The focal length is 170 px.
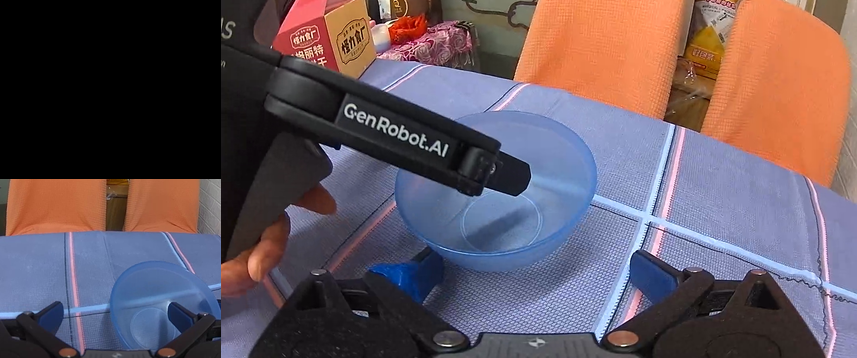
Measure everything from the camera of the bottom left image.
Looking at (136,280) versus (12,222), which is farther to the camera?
(12,222)

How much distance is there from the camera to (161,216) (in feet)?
2.322

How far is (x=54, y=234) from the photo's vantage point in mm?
222

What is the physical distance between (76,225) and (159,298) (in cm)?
52.1

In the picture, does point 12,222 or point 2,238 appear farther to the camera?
point 12,222

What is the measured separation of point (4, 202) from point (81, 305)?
1218 millimetres

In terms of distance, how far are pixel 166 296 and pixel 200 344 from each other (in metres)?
0.082

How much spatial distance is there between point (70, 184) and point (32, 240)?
0.395 meters

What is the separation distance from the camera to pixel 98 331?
0.476ft

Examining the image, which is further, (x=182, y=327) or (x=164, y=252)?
(x=164, y=252)

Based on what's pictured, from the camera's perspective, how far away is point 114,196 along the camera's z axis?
0.815 metres

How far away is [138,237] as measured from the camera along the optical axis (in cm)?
24.5

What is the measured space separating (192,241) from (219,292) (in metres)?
0.107

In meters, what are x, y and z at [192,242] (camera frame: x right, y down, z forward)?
(0.141, -0.043, 0.262)

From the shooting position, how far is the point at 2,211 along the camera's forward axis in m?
0.994

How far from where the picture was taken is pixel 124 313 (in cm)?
14.2

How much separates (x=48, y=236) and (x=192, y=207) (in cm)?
72.3

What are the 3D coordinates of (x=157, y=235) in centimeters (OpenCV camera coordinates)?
(7.4, -5.3, 25.7)

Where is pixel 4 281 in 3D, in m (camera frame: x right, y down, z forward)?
(-0.117, 0.015, 0.161)

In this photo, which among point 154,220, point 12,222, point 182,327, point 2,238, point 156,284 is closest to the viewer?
point 182,327

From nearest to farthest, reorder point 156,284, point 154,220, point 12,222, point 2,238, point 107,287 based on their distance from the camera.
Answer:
1. point 156,284
2. point 107,287
3. point 2,238
4. point 12,222
5. point 154,220

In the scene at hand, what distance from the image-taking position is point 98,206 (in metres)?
0.557

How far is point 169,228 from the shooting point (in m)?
0.727
